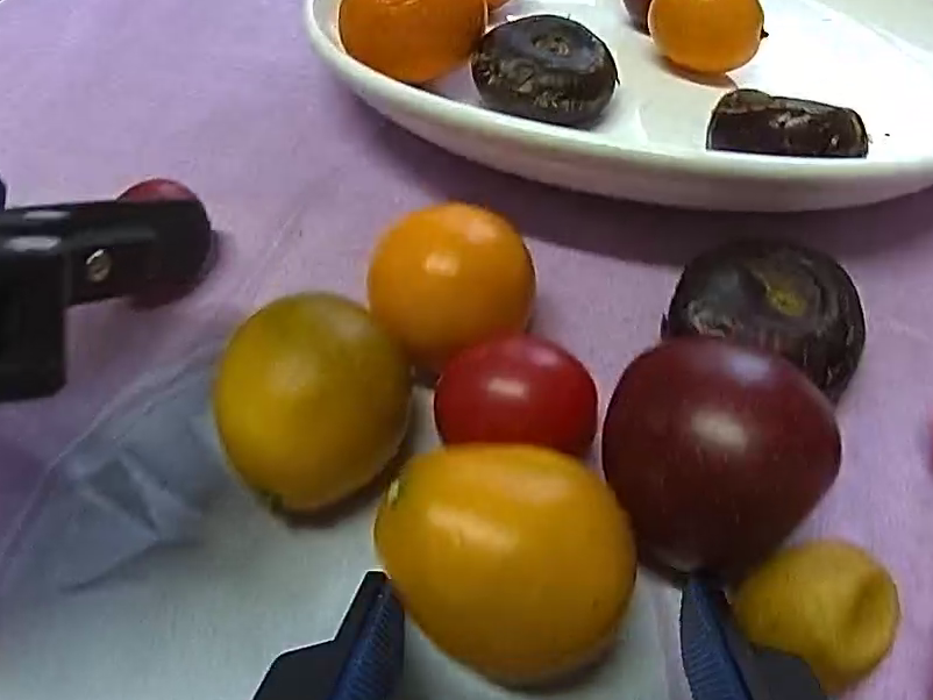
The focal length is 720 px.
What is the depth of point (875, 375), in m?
0.159
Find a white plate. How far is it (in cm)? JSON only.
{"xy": [854, 33], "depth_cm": 25.6}
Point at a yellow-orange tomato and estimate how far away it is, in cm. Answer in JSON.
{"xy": [505, 548], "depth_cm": 9.9}
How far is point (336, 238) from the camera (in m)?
0.183
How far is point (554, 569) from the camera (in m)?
0.100
